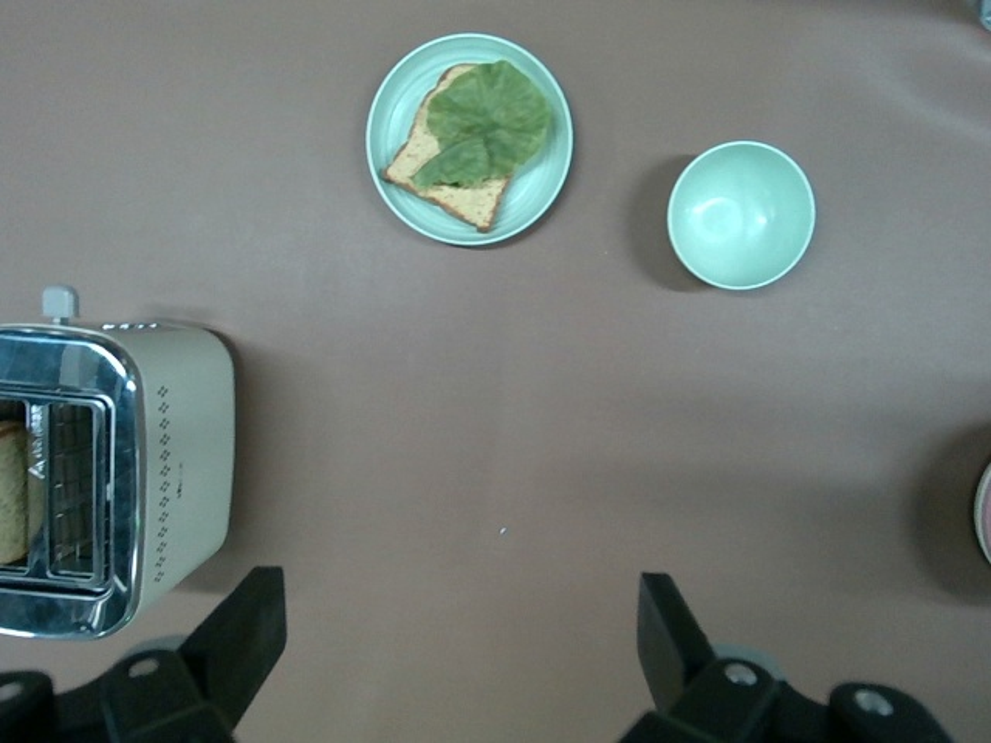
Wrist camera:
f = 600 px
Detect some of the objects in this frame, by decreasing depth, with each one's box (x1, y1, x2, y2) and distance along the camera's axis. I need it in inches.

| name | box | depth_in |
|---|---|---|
| light blue plate | [365, 34, 573, 246] | 23.3 |
| mint green bowl | [667, 141, 816, 289] | 23.2 |
| bread slice | [382, 63, 511, 232] | 23.0 |
| green lettuce leaf | [413, 60, 551, 189] | 22.4 |
| bread slice | [0, 421, 29, 565] | 18.6 |
| white chrome toaster | [0, 286, 234, 639] | 18.3 |

